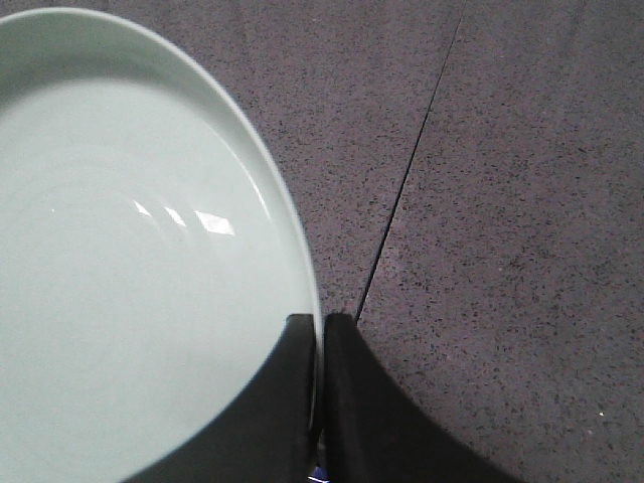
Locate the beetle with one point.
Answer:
I'd need a view that shows the beetle, and this one doesn't.
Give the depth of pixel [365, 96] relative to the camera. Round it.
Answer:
About 47 centimeters.
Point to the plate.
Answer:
[132, 253]
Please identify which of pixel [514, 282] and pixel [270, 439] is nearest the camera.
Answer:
Pixel [270, 439].
